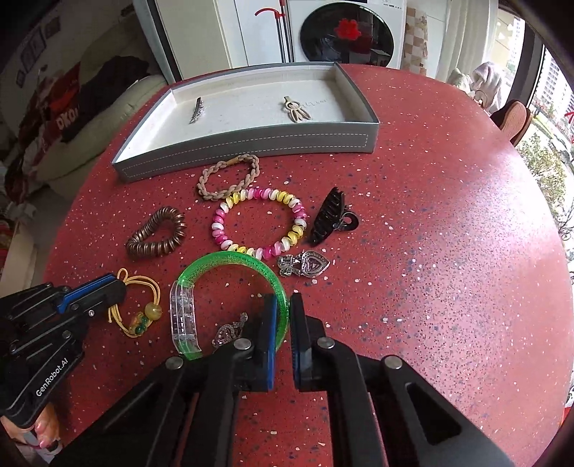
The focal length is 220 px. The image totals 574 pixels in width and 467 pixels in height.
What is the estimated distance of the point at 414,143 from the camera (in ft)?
0.648

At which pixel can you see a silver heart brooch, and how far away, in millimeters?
[305, 264], 143 millimeters

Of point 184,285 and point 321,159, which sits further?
point 321,159

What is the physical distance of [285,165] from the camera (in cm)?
19.4

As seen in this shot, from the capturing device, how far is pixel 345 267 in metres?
0.144

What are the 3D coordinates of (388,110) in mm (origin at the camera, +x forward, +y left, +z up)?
(232, -146, 184)

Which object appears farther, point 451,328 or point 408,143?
point 408,143

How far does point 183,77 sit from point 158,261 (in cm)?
108.7

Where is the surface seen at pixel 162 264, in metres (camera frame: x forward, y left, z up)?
(0.162, 0.097, -0.015)

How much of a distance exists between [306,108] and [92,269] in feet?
1.017

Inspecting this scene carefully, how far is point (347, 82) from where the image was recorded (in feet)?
0.739

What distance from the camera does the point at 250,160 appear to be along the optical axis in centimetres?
20.2

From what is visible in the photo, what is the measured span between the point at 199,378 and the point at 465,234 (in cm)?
21.2

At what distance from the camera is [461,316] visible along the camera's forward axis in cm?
11.5

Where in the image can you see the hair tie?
[153,311]

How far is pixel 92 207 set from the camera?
0.220 m

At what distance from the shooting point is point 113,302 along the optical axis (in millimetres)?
127

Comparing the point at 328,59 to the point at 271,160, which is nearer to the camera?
the point at 271,160

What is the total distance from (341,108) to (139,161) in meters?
0.245

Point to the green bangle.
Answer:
[222, 259]
